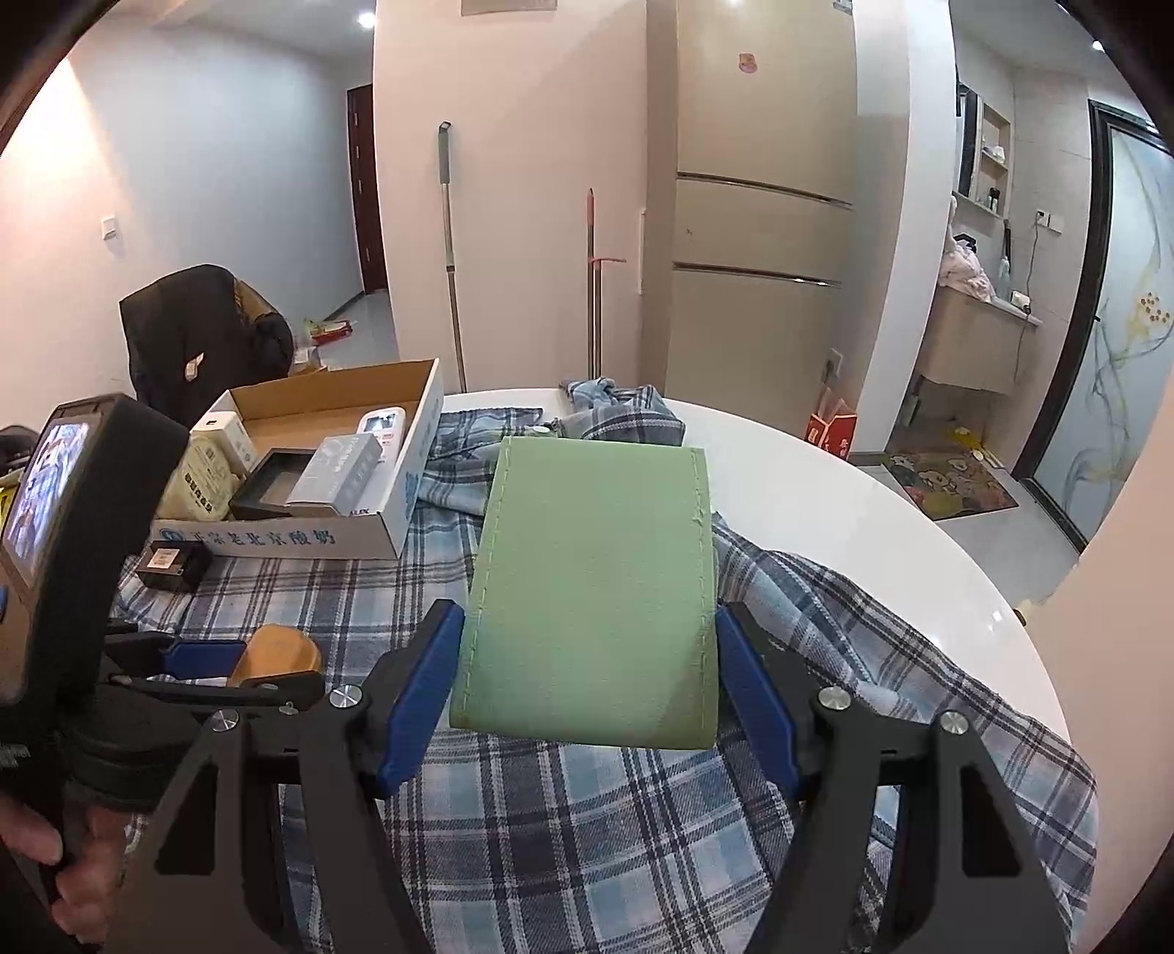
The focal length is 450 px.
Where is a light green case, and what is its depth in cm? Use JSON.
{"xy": [588, 637], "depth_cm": 11.4}
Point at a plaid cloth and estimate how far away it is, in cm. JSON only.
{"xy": [523, 846], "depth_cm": 13.3}
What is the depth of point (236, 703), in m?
0.10
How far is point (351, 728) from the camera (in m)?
0.07
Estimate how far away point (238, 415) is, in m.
0.36
